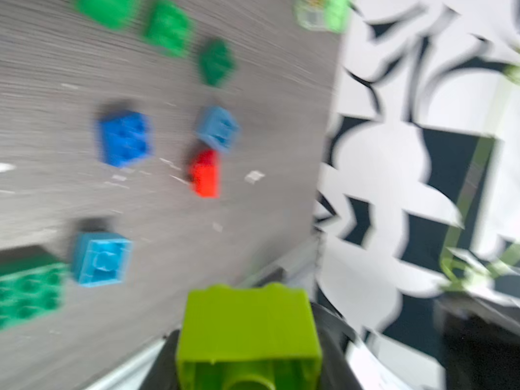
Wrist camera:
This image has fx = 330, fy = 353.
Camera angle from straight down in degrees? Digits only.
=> 63
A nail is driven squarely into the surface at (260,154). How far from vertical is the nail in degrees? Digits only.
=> 0
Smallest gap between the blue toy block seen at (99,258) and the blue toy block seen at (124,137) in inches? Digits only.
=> 2.0
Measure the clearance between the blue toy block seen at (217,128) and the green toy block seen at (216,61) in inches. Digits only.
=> 0.7
